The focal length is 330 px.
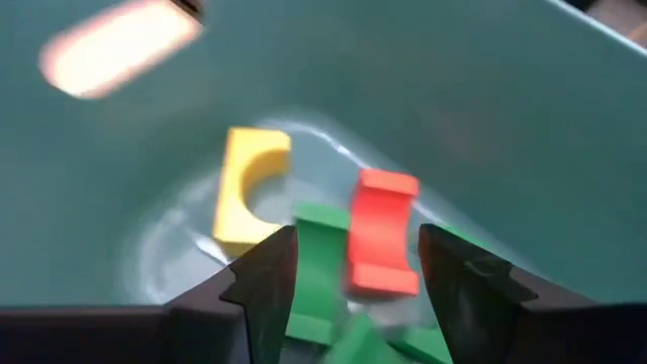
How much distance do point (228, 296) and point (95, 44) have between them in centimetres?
24.4

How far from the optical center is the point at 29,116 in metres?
0.104

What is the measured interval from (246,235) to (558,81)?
141 mm

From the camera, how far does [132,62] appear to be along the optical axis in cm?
22.2

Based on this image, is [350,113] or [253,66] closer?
[253,66]

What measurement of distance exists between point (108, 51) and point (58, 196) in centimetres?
14.5

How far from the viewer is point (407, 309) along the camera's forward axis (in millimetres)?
161

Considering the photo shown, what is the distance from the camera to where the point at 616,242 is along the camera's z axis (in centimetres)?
14.4

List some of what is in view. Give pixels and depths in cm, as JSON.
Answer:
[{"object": "red arch", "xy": [383, 246], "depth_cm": 16.3}]

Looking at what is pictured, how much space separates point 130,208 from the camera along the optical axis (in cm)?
16.1

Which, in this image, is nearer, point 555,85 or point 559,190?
point 555,85

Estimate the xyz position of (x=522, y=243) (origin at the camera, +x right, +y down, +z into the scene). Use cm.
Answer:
(10.6, 3.2, 17.7)

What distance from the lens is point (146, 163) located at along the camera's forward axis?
0.155 meters

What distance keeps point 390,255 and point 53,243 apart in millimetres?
142

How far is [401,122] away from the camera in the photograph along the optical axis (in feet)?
0.584

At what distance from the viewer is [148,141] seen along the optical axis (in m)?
0.149

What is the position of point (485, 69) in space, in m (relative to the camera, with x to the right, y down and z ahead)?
(0.066, -0.047, 0.134)
